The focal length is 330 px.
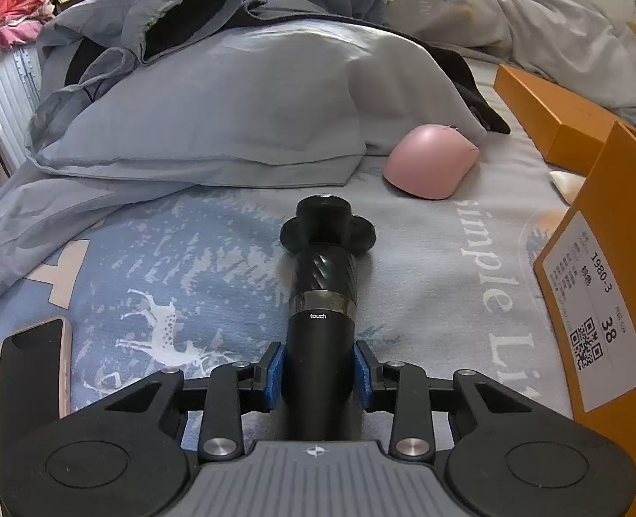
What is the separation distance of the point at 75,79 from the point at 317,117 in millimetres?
324

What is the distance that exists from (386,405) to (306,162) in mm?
184

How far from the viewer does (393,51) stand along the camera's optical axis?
0.24 m

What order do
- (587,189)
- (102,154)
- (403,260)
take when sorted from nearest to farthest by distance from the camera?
(587,189) < (403,260) < (102,154)

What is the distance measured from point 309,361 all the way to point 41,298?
0.20 meters

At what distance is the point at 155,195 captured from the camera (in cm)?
22.0

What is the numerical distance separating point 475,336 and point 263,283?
0.11 m

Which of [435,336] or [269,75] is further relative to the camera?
[269,75]

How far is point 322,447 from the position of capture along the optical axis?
0.197 ft

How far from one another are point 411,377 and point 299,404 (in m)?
0.04

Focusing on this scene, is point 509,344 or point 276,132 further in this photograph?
point 276,132

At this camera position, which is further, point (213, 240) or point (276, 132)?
point (276, 132)

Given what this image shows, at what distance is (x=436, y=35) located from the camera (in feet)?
1.71

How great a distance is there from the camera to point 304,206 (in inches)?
5.87

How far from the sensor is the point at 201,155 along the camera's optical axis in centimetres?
22.2

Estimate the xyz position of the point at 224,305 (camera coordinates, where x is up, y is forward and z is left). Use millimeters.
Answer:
(-24, 161, 48)

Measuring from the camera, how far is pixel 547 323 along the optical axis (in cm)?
14.9

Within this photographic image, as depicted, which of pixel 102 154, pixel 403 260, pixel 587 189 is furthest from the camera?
pixel 102 154

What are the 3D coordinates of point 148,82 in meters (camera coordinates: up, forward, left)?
(0.147, 0.213, 0.139)

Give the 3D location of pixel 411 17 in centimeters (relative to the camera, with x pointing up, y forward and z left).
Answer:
(48.7, 49.9, -18.6)

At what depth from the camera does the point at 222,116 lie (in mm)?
217

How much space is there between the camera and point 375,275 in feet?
0.56

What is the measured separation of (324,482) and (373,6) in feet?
2.36
